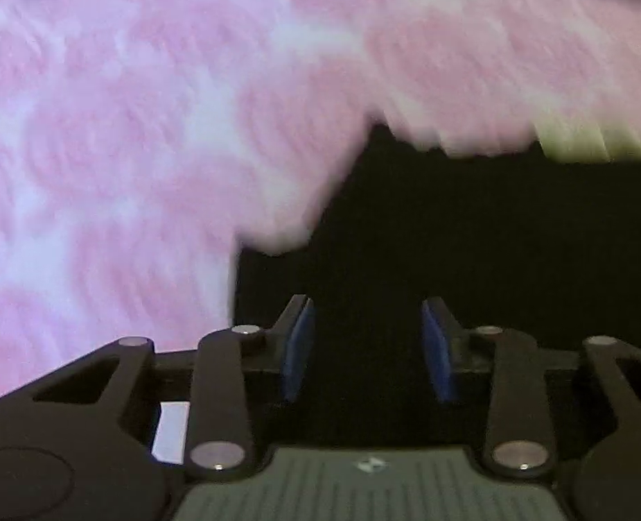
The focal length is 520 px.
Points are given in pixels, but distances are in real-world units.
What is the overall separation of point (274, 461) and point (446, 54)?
0.399 m

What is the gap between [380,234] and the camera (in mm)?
261

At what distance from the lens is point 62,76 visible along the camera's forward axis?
35.4 cm

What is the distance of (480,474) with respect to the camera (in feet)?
0.200

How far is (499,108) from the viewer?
360 millimetres

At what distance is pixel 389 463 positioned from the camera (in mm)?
65

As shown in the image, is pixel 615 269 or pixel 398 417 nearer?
pixel 398 417

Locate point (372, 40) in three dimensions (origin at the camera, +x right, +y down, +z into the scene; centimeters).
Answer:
(4.1, -17.9, 39.9)

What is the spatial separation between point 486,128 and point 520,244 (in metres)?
0.121

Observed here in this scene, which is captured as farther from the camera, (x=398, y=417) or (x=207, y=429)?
(x=398, y=417)

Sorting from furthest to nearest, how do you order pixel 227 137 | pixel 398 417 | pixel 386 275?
pixel 227 137 → pixel 386 275 → pixel 398 417

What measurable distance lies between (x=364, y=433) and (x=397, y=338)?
0.152ft

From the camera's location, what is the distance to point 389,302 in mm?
236

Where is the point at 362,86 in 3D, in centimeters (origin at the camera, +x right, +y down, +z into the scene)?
(2.9, -12.6, 36.2)

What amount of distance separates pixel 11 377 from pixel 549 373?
9.13 inches

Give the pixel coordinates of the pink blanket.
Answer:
(39, 130)

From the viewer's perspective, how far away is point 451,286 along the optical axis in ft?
0.796

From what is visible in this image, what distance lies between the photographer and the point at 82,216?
0.909 ft
